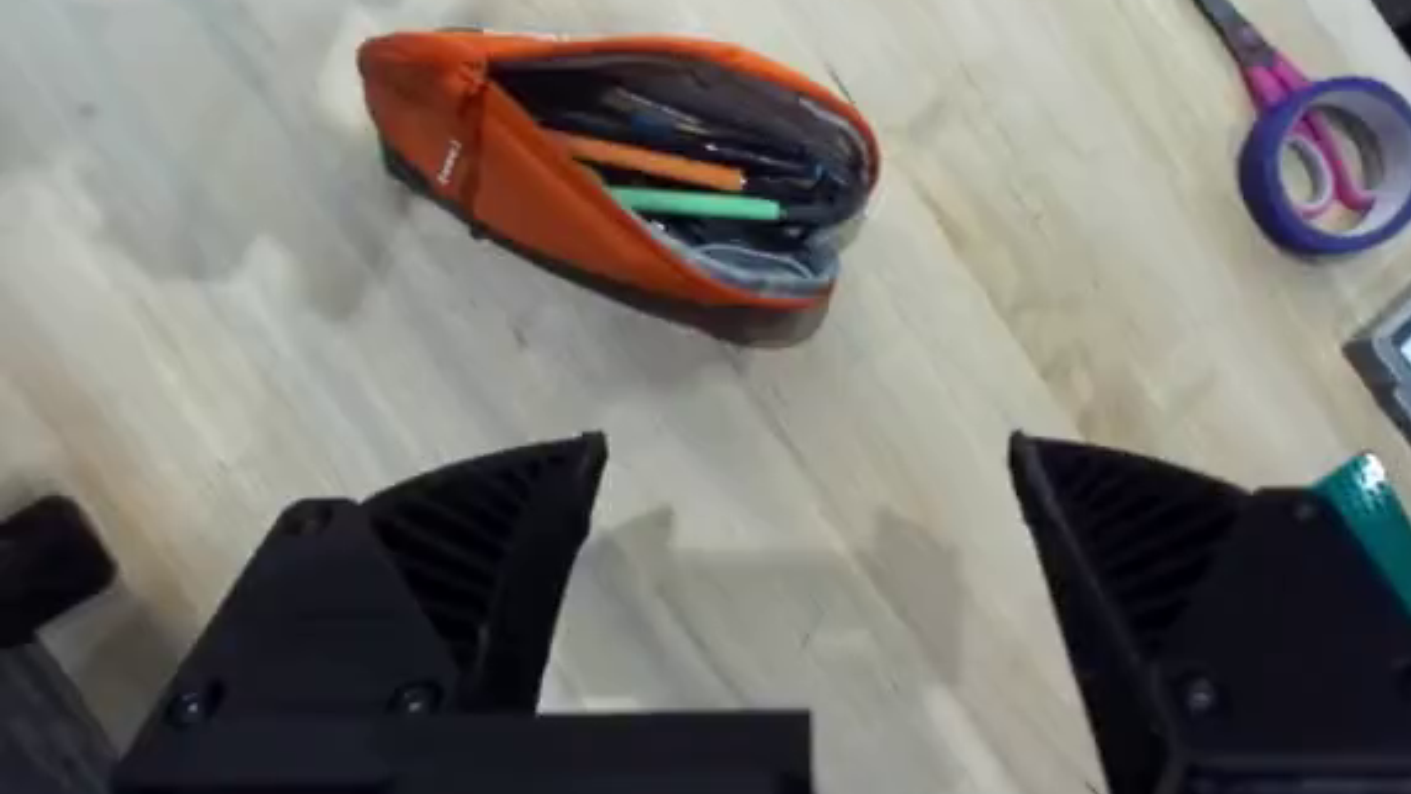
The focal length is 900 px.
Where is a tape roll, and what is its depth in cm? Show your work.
Location: (1357, 102)
Opposite edges: (1298, 91), (1375, 245)
Apparent span = √((1375 − 1298)² + (245 − 91)²) = 172 px
Real span ≈ 9.6 cm
Depth = focal length × real span / apparent span = 900 × 9.6 / 172 = 50.2 cm
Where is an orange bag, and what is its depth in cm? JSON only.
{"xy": [469, 90], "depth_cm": 35.2}
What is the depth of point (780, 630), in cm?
44.7
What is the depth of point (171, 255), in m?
0.42
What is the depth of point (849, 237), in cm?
47.1
